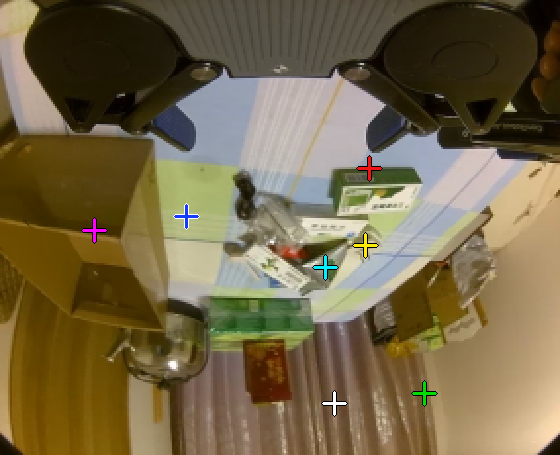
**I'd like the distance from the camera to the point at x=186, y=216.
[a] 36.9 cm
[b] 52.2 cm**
a

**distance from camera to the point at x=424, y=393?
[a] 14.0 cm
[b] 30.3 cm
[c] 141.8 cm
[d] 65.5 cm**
c

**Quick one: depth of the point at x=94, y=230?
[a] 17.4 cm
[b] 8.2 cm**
a

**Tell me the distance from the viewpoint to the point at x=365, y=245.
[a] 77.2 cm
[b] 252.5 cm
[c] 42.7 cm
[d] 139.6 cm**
c

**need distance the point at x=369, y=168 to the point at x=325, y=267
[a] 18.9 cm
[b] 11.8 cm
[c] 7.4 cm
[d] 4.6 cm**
a

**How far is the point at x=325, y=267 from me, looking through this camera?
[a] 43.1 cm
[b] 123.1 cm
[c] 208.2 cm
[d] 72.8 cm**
a

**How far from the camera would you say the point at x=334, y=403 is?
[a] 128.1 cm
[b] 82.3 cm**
a

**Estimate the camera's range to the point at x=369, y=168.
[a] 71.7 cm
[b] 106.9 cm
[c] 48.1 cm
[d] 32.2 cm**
d

